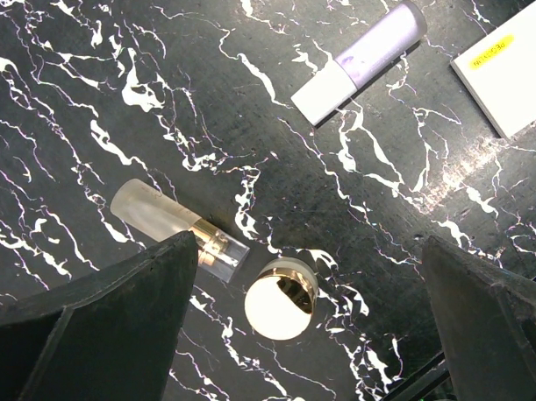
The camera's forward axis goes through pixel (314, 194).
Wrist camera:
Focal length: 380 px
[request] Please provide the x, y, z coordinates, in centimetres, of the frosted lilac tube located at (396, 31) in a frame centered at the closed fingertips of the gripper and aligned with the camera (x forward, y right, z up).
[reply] [13.5, 6.5, 14.1]
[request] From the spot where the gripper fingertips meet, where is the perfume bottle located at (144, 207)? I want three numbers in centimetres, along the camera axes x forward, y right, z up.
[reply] [16.6, -14.0, 0.6]
